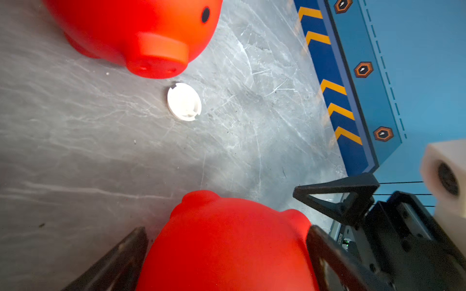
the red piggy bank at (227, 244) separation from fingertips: 1 in
